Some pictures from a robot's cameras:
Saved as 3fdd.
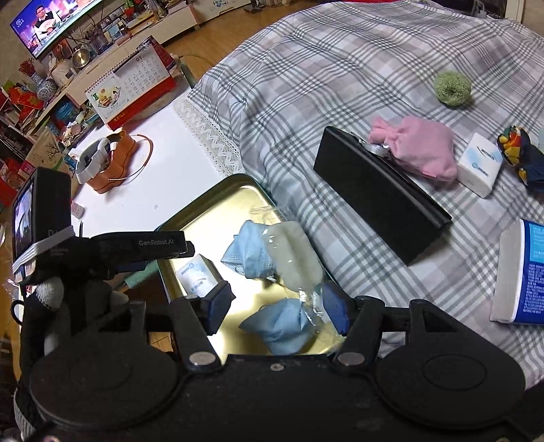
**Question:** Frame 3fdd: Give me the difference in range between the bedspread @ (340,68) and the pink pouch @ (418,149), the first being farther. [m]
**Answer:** The bedspread @ (340,68) sits 0.135 m further back.

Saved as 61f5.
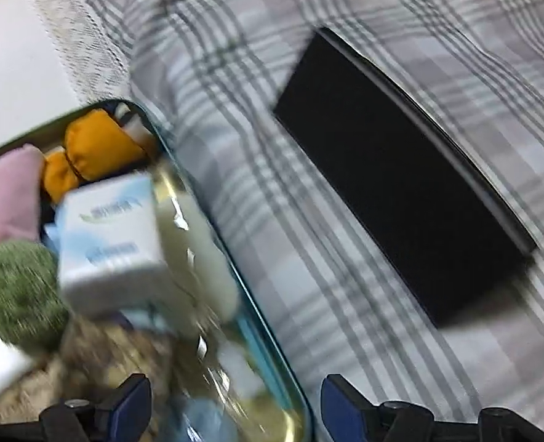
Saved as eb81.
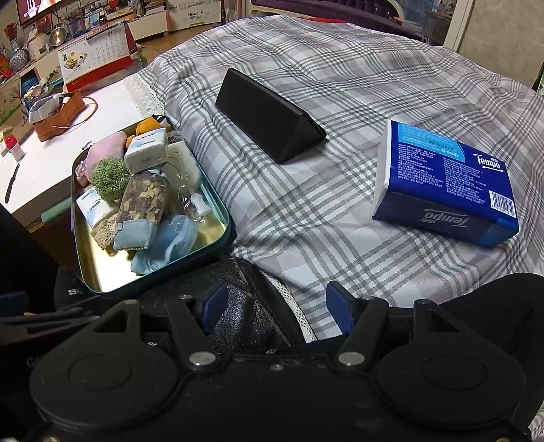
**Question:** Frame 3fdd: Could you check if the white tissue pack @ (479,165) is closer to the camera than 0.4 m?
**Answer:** yes

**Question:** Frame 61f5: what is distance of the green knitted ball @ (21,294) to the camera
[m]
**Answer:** 0.217 m or so.

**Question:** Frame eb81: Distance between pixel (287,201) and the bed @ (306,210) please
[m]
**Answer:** Close to 0.022 m.

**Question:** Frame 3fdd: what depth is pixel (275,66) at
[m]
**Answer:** Its depth is about 0.411 m.

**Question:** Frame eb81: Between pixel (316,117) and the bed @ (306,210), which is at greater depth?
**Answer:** Pixel (316,117) is further away.

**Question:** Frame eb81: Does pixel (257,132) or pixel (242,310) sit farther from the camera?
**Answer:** The farther one is pixel (257,132).

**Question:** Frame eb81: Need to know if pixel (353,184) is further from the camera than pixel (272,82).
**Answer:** no

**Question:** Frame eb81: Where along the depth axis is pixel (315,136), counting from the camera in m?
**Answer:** About 0.280 m from the camera.

